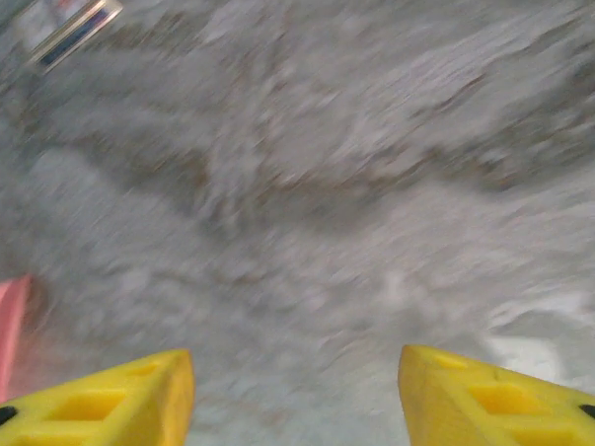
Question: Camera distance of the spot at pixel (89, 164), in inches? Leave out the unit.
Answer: 11.7

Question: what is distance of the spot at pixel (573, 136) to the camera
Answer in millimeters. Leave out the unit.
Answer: 205

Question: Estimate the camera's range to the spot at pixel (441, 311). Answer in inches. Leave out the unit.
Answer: 8.0

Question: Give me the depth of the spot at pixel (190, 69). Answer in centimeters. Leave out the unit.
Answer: 29.0

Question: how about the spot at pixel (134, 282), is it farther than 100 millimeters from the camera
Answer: yes

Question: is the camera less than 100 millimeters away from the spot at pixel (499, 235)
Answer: no

